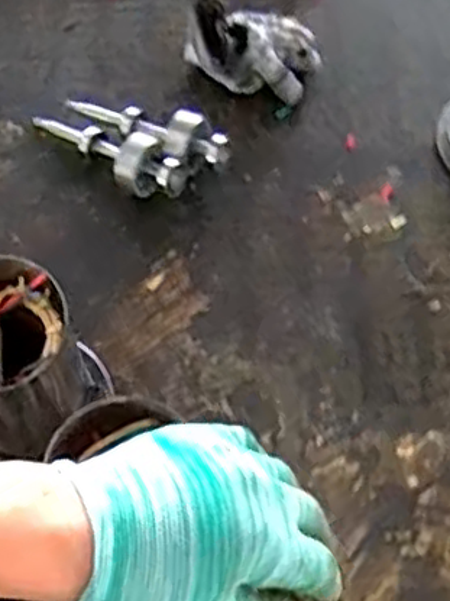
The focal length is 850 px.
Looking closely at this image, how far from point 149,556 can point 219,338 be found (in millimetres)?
346

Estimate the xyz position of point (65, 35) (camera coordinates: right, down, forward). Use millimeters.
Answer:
(-161, -267, 848)

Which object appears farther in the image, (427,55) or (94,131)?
(427,55)

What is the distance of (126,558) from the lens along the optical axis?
36.2 cm

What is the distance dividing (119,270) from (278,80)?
23.5cm

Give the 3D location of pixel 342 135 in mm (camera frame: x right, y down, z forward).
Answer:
(106, -151, 792)

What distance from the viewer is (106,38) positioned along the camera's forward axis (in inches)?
33.66

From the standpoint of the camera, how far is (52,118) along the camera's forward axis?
0.797 meters

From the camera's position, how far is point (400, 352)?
0.699 metres

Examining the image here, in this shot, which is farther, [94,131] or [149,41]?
[149,41]

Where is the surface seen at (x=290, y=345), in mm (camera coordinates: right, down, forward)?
(52, 36, 700)

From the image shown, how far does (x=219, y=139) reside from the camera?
0.738 m

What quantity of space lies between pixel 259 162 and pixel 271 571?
1.536 ft

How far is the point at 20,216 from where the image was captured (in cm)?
74.8

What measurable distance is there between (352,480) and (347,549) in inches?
2.01

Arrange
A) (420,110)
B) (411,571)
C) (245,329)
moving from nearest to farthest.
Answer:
(411,571), (245,329), (420,110)

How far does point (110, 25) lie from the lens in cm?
86.2

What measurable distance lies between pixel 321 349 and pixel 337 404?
0.158 ft

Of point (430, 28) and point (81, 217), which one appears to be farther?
point (430, 28)

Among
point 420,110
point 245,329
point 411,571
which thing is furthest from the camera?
point 420,110

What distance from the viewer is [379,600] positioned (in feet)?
2.000

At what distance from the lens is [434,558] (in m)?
0.625

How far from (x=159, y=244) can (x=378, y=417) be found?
23.2 cm
